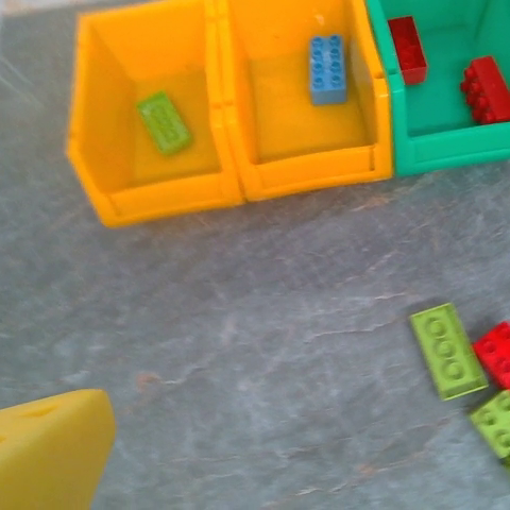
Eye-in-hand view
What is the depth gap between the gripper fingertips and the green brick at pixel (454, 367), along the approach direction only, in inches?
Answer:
6.6 in.
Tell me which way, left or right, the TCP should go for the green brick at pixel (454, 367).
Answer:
Right.
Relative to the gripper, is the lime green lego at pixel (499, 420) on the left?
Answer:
No.
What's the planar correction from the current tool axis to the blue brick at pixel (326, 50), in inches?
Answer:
0.2 in to the right, then 3.0 in up.
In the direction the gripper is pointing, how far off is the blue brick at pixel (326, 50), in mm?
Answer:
365 mm.
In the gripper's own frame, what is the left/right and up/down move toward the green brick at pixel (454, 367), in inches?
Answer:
3.9 in to the right, then 5.2 in down.
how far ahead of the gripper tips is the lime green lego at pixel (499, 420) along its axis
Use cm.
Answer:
13.4 cm.
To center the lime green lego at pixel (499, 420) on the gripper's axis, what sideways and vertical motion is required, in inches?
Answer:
4.8 in to the right, then 5.8 in down.
